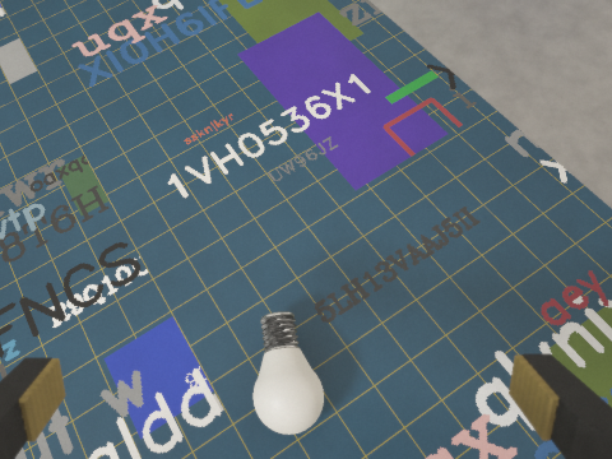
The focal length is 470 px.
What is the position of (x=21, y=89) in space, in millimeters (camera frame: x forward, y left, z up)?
(259, 164, 80)

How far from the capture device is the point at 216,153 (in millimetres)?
237

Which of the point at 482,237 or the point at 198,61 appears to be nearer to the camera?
the point at 482,237

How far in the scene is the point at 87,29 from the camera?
28.0cm

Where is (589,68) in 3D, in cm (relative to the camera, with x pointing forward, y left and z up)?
(126.0, -71.5, 40.9)

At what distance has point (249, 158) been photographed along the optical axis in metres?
0.235

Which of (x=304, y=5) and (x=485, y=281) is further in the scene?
(x=304, y=5)

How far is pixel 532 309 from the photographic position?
200 millimetres

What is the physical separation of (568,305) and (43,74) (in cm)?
29.2

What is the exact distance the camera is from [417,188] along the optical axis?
226 millimetres

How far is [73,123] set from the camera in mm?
248

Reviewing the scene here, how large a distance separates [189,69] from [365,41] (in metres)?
0.100

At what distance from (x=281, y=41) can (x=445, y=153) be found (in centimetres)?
11.4

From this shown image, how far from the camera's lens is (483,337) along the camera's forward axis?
0.195 meters

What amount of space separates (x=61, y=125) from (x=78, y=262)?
85 millimetres

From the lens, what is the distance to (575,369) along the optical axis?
190mm
